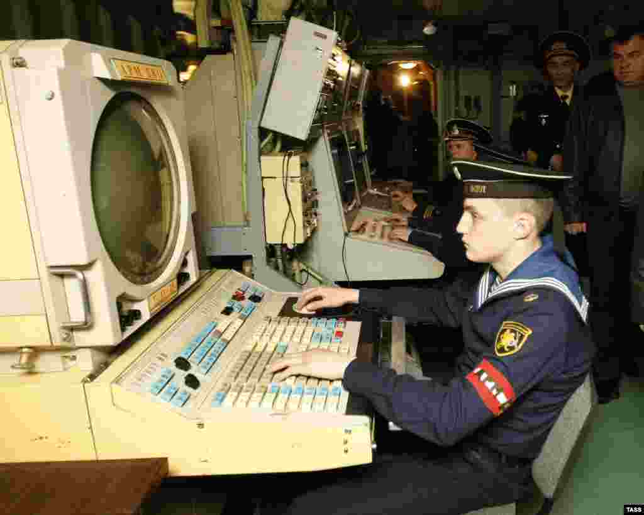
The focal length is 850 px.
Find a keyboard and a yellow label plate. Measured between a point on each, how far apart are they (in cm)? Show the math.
Keyboard: pixel (239, 357), depth ~ 192.0 cm
Yellow label plate: pixel (139, 72), depth ~ 177.8 cm
Offset in the image plane ~ 64.3 cm
Depth offset = 192.0 - 177.8 = 14.2 cm
Distance = sqrt(offset in the image plane**2 + depth offset**2) = sqrt(64.3**2 + 14.2**2) = 65.8 cm
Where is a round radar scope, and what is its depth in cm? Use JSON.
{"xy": [134, 188], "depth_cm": 183.8}
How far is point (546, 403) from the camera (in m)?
1.804
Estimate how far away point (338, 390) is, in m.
1.784
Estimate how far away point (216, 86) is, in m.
2.717
